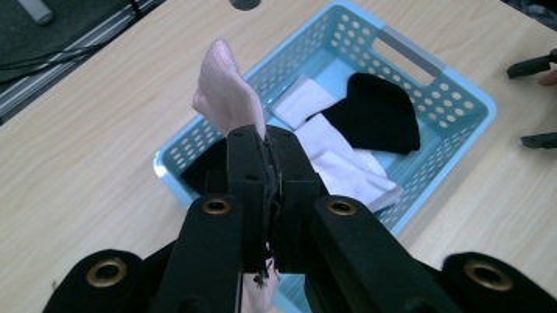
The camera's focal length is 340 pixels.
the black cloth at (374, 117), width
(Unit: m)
Best guess: 0.108 meters.
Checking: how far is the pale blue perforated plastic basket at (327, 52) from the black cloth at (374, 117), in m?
Best guess: 0.117 meters.
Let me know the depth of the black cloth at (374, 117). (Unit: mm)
The black cloth at (374, 117) sits about 406 millimeters away.
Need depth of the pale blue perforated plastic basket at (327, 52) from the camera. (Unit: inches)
18.3 inches, roughly.
